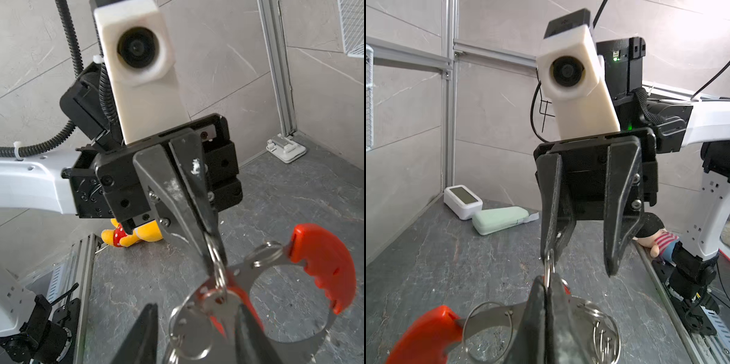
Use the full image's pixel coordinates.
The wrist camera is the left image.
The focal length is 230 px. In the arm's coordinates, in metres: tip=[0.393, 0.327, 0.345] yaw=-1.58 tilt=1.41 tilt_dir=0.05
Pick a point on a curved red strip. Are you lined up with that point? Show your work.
Curved red strip: pixel (324, 264)
Spot straight below the gripper: (213, 342)
Gap right in the image ≈ 0.065 m
Gap up in the image ≈ 0.036 m
Image right, in the arm's axes = (cos(yaw), sin(yaw)) = (cos(-1.58), sin(-1.58)) = (-0.009, -1.000)
Image up, in the arm's axes = (-sin(yaw), cos(yaw)) = (1.000, -0.009)
Move = gap right × image right + gap up × image up = 0.065 × (-0.009, -1.000) + 0.036 × (1.000, -0.009) = (0.035, -0.065) m
Target = tip + move = (0.393, 0.327) + (0.035, -0.065) = (0.428, 0.262) m
Length of the move = √(0.035² + (-0.065)²) = 0.074 m
Lined up (within 0.02 m)? 0.074 ≥ 0.02, so no
